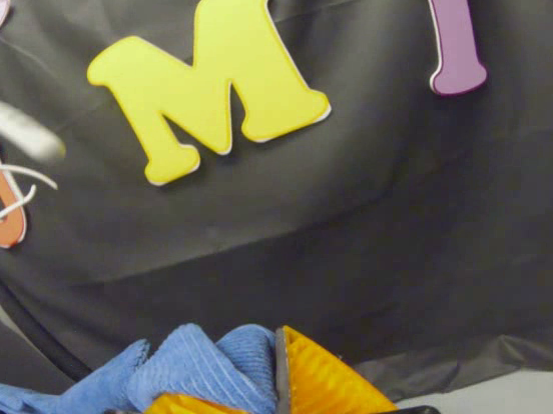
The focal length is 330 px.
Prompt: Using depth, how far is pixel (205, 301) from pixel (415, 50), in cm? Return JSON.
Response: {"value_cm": 66}

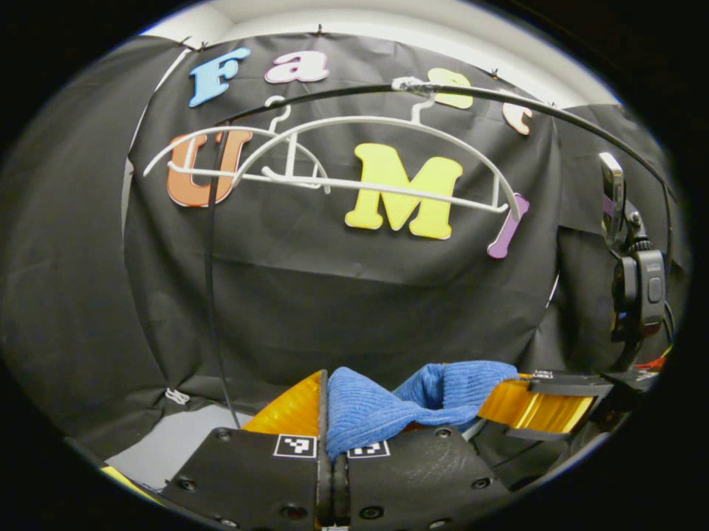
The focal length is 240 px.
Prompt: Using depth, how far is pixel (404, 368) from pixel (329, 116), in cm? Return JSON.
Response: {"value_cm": 105}

